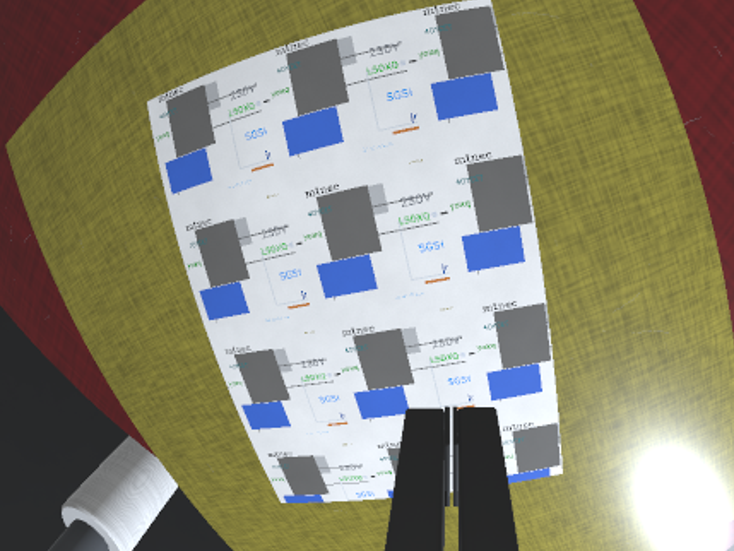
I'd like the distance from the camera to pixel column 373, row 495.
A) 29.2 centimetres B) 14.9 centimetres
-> A
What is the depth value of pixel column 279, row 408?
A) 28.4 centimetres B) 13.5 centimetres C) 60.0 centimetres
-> A
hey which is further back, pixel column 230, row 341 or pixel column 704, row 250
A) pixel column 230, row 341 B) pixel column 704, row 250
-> A
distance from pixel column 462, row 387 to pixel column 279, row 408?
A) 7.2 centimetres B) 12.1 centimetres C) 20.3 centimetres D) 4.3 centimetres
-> B
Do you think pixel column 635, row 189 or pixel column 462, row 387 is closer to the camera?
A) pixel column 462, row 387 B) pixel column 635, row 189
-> B
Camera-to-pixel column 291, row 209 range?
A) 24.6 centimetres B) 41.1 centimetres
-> A
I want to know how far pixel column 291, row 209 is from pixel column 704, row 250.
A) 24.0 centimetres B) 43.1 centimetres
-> A
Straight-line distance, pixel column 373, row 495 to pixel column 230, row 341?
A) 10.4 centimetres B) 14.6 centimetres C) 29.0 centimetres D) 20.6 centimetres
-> B
